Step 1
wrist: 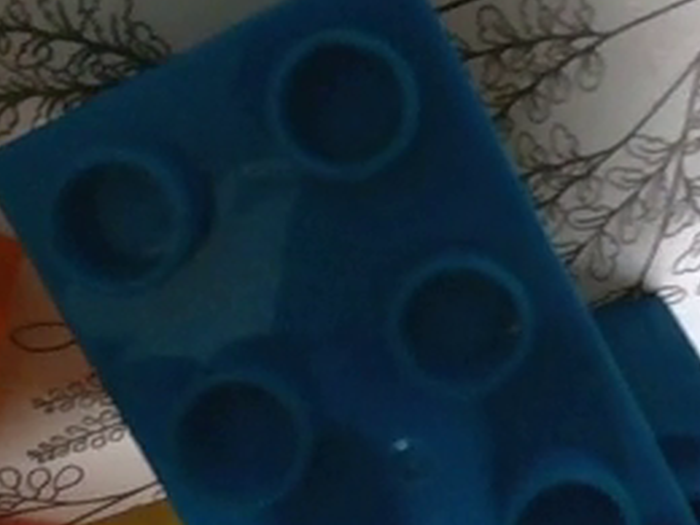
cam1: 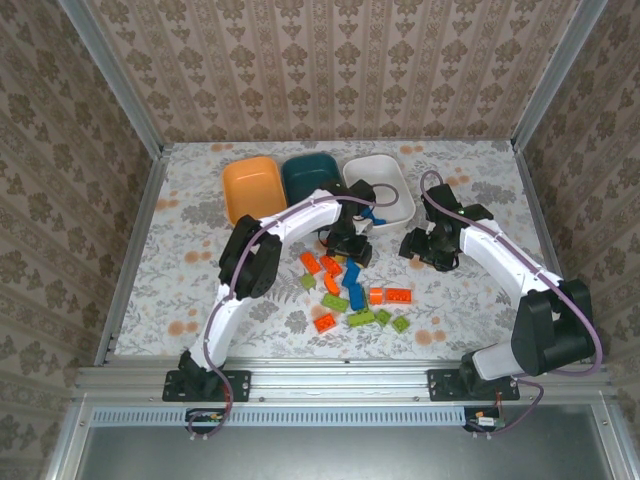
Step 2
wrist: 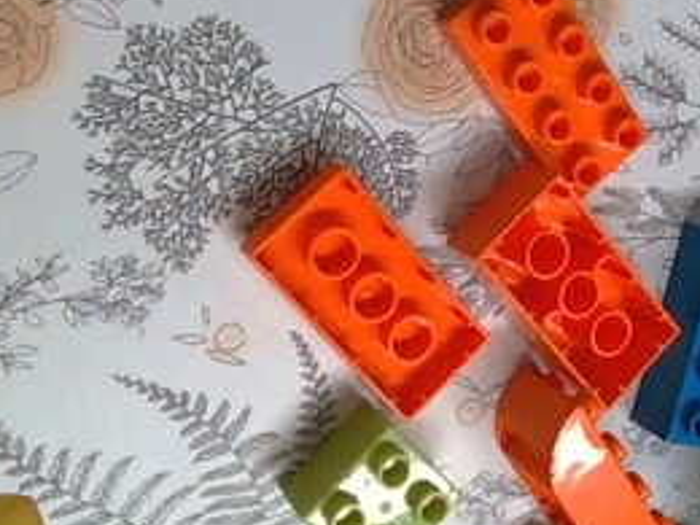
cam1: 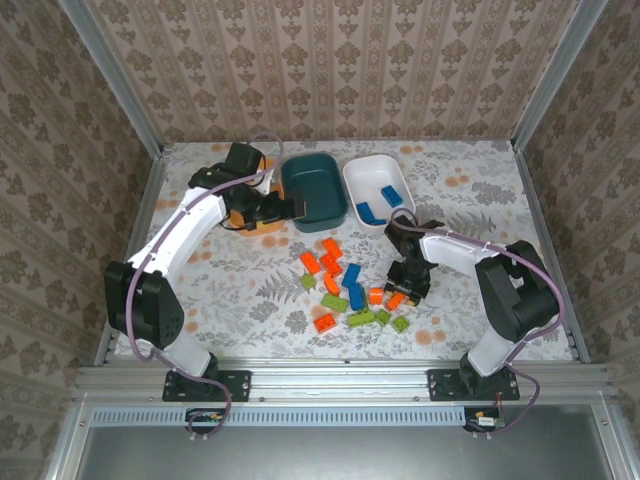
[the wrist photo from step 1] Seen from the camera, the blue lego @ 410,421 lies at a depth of 7.2 cm.
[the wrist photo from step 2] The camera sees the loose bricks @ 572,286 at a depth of 28.2 cm.
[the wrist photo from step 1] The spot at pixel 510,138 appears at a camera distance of 9.7 cm.
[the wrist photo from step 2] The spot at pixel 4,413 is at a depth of 25.6 cm.
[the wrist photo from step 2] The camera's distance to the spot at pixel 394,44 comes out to 26.5 cm.
